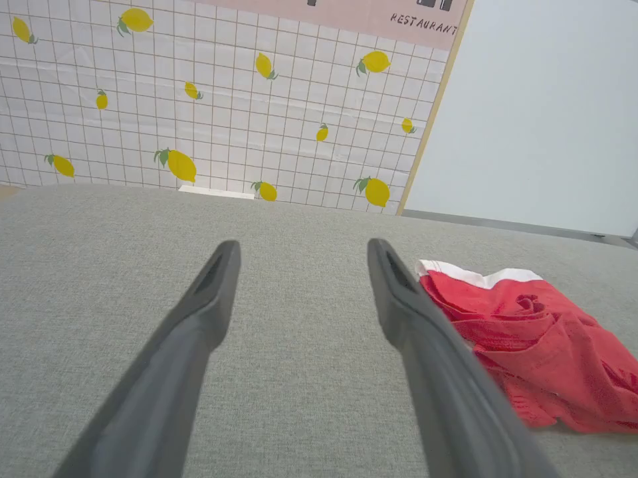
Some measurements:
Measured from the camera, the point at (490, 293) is 30.4 centimeters away.
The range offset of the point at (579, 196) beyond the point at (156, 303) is 104.7 centimeters.
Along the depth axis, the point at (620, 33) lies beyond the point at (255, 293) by 70.6 centimeters.
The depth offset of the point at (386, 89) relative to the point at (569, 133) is -28.5 centimeters.
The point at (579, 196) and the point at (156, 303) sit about 155.9 centimeters from each other.
